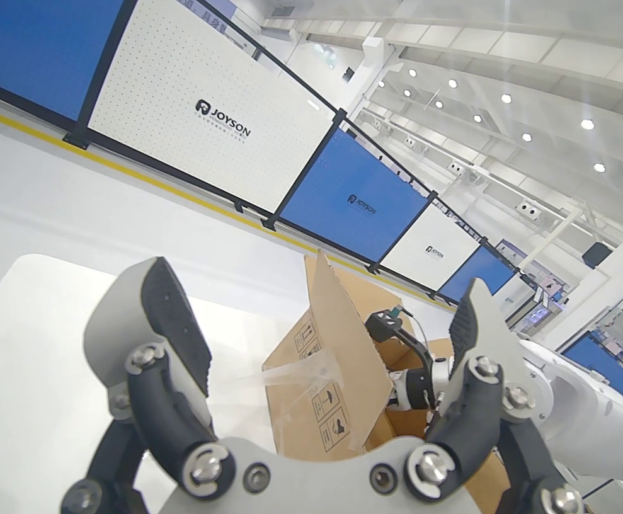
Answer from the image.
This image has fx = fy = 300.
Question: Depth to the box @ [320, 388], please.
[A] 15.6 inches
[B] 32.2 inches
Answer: [A] 15.6 inches

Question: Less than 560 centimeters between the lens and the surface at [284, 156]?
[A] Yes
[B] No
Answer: [A] Yes

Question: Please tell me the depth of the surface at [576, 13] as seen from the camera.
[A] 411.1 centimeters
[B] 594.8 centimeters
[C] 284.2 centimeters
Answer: [B] 594.8 centimeters

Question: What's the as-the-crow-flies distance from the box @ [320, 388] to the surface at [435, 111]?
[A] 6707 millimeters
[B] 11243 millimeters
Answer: [B] 11243 millimeters

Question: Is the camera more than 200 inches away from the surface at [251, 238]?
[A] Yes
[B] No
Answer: [B] No

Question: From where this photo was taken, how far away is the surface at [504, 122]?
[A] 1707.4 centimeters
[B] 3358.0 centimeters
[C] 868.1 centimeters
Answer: [C] 868.1 centimeters

